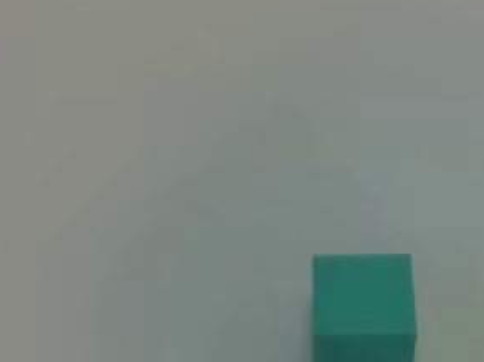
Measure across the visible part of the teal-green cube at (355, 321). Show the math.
True size ~ 4.0 cm
Endpoints: (312, 321), (415, 321)
Apparent size = 415 - 312 = 103 px
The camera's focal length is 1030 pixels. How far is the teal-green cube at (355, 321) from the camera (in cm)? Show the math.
Depth = focal length * true size / apparent size = 1030 * 4.0 / 103 = 40.0 cm
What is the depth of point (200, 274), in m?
0.46
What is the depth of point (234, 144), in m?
0.51
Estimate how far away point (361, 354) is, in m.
0.41
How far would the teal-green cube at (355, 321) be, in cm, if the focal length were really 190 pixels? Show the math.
Depth = focal length * true size / apparent size = 190 * 4.0 / 103 = 7.4 cm
